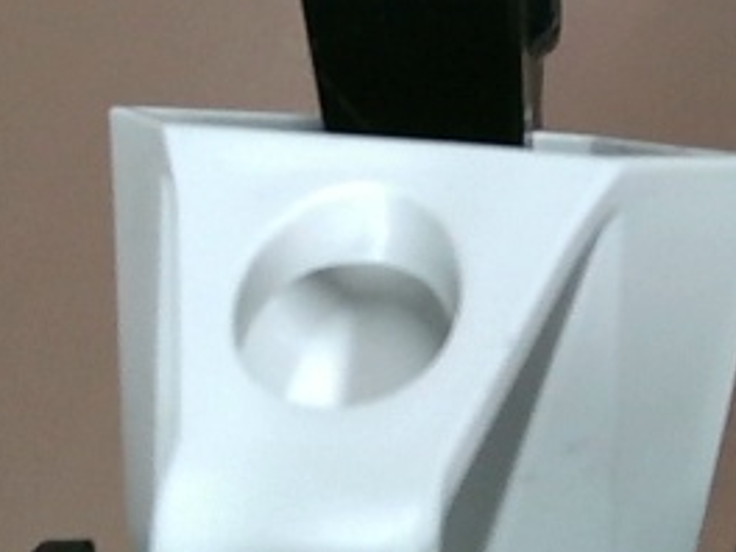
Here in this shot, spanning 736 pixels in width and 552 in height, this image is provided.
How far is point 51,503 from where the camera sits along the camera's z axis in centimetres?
61.1

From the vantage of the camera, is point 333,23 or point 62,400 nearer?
point 333,23

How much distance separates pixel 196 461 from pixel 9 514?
529 mm

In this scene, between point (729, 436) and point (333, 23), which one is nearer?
point (333, 23)

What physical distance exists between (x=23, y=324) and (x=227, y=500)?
53.2 centimetres

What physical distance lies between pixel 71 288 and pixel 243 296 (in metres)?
0.511

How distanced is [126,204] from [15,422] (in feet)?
1.596

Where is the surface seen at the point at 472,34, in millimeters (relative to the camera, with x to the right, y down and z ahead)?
(19, -44, 192)

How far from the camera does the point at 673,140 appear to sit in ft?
2.046

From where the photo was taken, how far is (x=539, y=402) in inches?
5.32

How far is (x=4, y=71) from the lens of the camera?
639 mm

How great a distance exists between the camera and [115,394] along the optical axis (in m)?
0.617

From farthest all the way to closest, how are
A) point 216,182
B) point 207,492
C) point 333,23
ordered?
point 333,23 → point 216,182 → point 207,492

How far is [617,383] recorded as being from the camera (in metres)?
0.148

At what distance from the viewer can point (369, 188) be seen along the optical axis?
14.2 cm

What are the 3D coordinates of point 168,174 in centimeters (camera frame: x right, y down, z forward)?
(-2.6, -1.4, 14.6)

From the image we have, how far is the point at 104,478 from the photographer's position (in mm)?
611

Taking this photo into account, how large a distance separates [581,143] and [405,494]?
0.141 metres

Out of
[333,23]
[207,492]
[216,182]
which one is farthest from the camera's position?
[333,23]

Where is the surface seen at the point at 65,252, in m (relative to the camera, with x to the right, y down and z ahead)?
(-0.168, -0.014, 0.626)

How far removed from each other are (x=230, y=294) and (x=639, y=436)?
2.51 inches

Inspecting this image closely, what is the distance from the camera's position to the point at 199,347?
0.428ft
